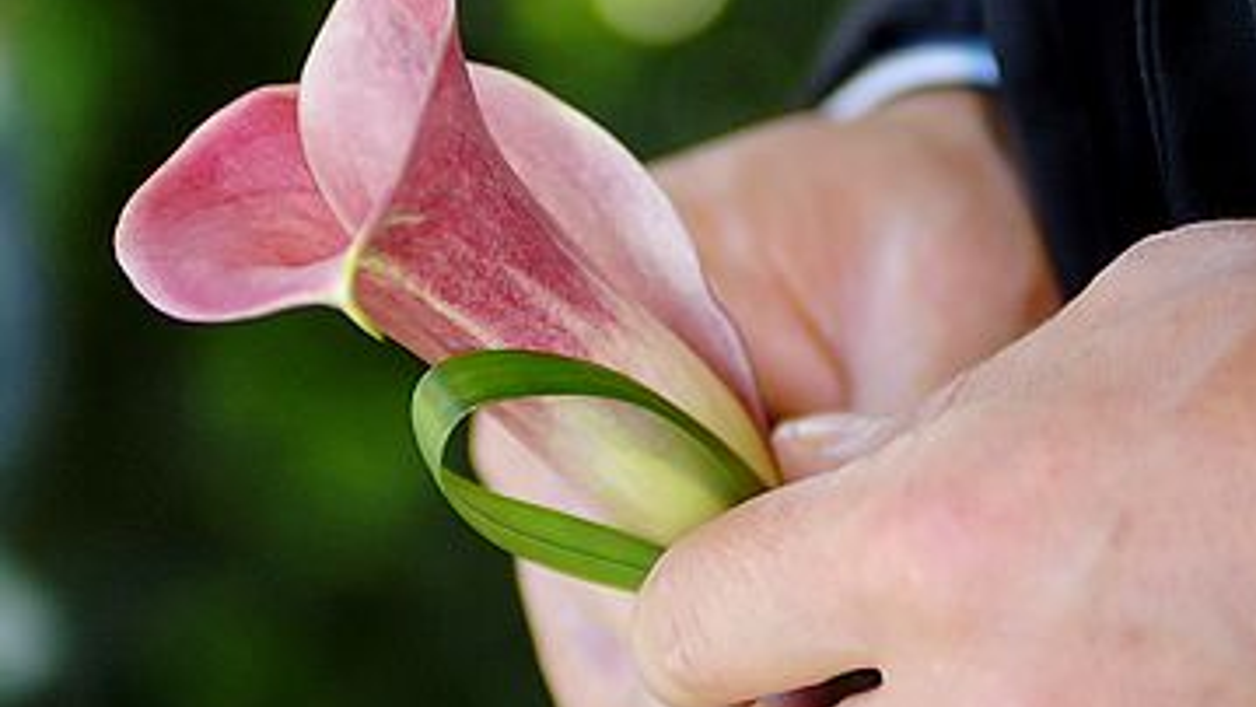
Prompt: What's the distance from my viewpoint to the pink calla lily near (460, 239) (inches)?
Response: Roughly 20 in.

